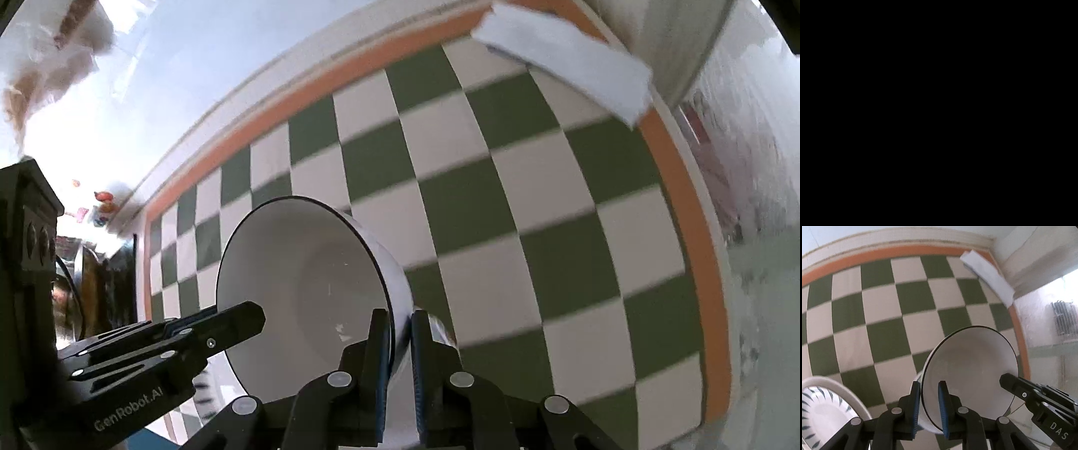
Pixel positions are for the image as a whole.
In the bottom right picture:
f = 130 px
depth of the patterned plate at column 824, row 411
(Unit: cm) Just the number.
15.7
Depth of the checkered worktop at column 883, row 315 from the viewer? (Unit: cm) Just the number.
25.2
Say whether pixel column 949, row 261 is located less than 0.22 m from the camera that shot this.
Nope
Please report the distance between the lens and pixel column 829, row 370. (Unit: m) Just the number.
0.195
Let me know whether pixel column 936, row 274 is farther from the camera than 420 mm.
Nope
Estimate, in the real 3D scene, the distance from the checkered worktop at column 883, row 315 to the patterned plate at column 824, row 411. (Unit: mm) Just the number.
234
